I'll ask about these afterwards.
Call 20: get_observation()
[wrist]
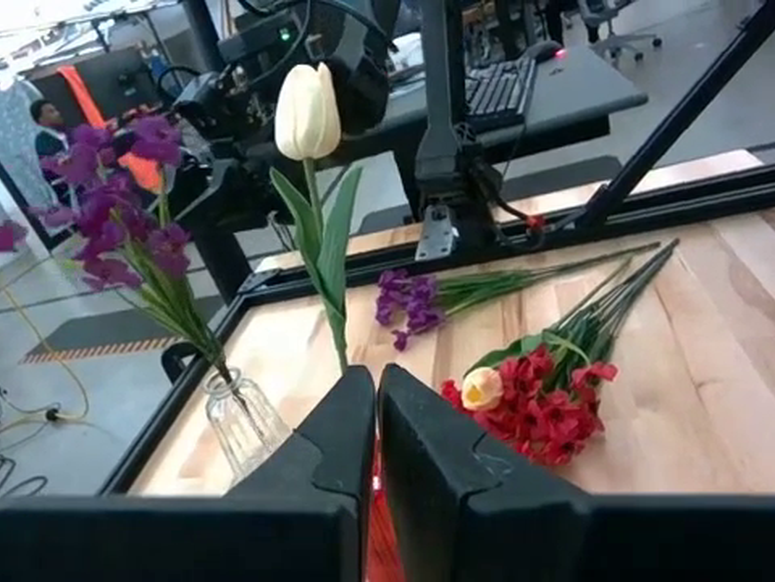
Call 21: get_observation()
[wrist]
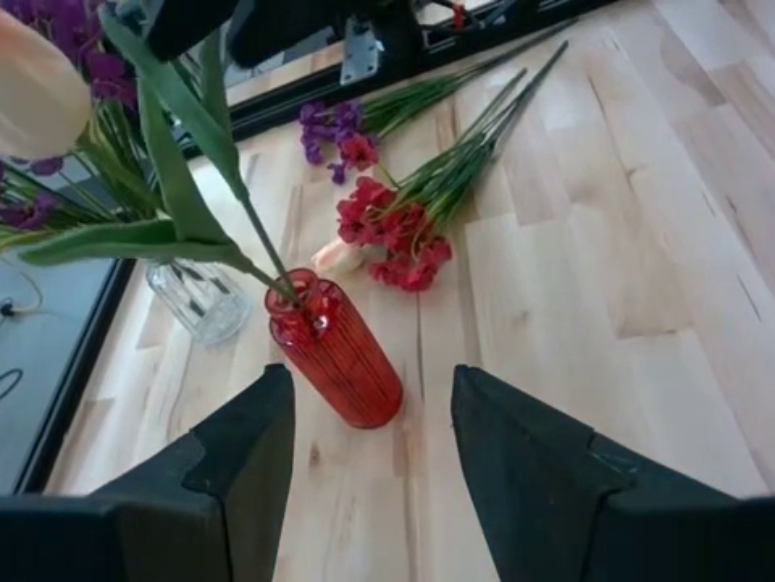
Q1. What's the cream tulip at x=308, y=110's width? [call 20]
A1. The cream tulip at x=308, y=110 has a width of 3.2 cm.

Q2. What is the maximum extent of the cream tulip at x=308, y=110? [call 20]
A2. Tip to tip, the cream tulip at x=308, y=110 measures about 4.6 cm.

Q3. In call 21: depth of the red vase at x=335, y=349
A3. As far as I can tell, the red vase at x=335, y=349 is 31.4 cm from the camera.

